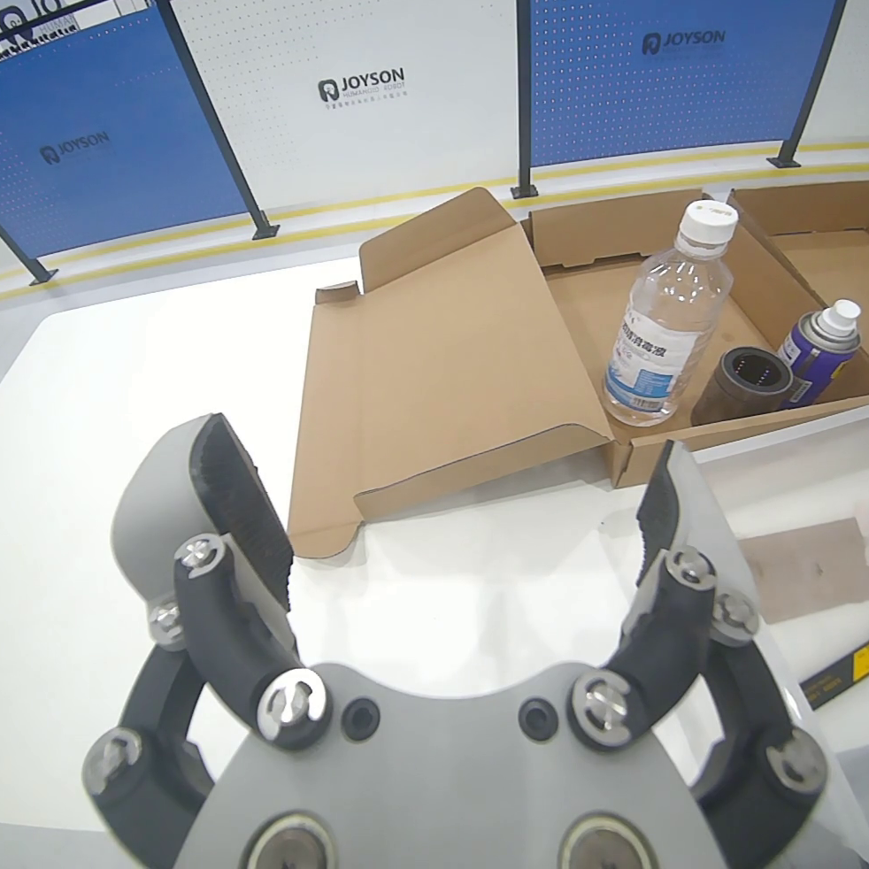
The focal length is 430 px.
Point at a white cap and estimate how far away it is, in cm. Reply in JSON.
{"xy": [707, 227], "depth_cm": 24.3}
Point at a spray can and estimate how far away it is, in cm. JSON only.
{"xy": [825, 338], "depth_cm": 28.7}
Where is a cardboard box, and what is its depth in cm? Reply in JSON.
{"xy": [467, 361], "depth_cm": 39.1}
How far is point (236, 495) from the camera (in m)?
0.112
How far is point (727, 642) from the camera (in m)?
0.078
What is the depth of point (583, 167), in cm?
226.5
